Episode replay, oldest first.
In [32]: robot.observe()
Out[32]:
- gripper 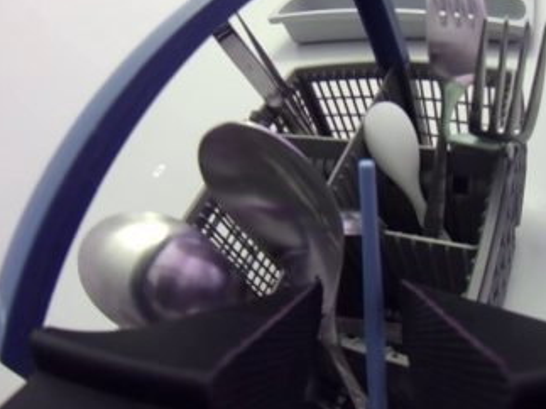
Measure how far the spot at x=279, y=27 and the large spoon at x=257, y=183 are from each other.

~57.9 cm

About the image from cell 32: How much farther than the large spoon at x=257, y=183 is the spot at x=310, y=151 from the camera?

~10.4 cm

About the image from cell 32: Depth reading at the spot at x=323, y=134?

~28.0 cm

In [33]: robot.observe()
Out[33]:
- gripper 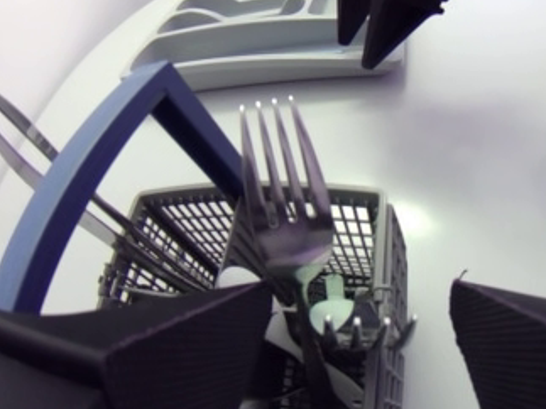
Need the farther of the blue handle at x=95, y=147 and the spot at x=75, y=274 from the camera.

The spot at x=75, y=274

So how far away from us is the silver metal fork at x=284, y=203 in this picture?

~11.5 cm

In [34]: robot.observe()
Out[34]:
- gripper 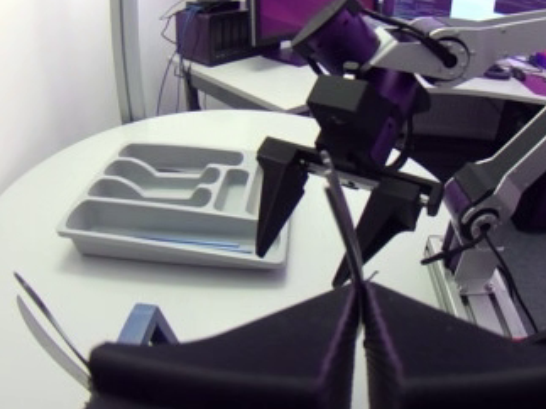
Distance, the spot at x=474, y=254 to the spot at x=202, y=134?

~67.3 cm

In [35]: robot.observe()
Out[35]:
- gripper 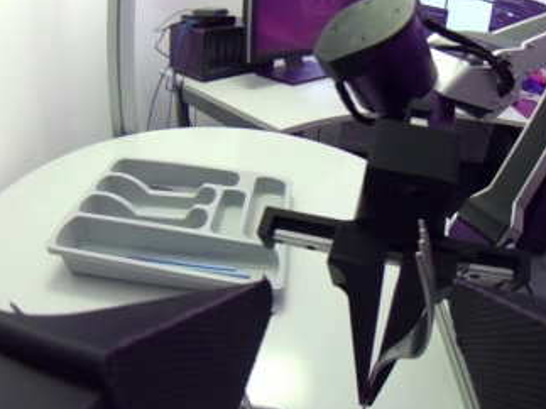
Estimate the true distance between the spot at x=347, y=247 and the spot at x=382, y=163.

~5.5 cm

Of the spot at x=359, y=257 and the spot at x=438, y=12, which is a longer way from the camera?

The spot at x=438, y=12

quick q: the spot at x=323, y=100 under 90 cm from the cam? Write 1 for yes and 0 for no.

0

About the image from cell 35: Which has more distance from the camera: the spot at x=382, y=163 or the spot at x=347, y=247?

The spot at x=347, y=247

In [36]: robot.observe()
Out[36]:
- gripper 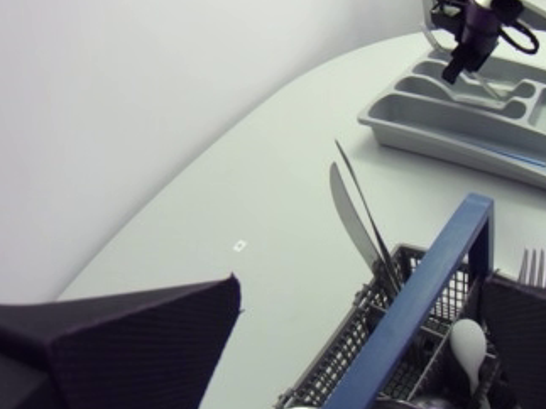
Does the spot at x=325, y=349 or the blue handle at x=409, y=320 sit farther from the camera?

The spot at x=325, y=349

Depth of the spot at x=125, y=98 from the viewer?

~65.0 cm

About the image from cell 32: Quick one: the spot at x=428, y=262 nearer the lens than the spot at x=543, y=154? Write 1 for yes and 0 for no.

1

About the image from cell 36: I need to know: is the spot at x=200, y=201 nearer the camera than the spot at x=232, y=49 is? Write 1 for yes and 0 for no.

1

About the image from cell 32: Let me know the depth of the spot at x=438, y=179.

~17.2 cm

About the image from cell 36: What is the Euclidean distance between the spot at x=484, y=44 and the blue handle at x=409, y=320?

~44.0 cm

